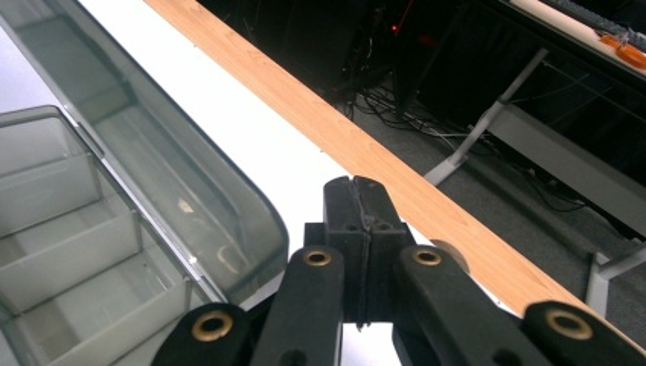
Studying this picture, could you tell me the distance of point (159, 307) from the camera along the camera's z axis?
0.512 feet

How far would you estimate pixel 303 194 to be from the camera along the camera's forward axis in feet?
0.908

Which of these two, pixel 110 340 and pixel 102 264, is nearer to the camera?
pixel 110 340

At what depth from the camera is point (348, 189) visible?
0.351ft

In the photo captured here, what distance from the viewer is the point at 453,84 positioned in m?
1.728

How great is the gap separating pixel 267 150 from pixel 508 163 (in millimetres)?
1857

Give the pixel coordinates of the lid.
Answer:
[153, 160]

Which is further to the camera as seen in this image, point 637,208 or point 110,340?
point 637,208

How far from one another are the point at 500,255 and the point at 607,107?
1.449 metres

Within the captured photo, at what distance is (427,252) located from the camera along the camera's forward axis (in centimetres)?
7.3

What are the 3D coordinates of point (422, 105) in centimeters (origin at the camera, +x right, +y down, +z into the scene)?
(57.6, -44.5, 188.3)

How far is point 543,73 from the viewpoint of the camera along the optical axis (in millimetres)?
1389

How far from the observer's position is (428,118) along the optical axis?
6.119 ft

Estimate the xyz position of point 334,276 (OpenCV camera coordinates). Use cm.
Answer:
(0.3, 1.8, 6.6)

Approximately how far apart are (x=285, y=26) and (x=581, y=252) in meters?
1.661

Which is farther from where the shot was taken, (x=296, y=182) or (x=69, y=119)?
(x=296, y=182)

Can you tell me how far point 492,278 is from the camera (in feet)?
1.009

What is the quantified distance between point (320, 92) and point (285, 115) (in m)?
1.234
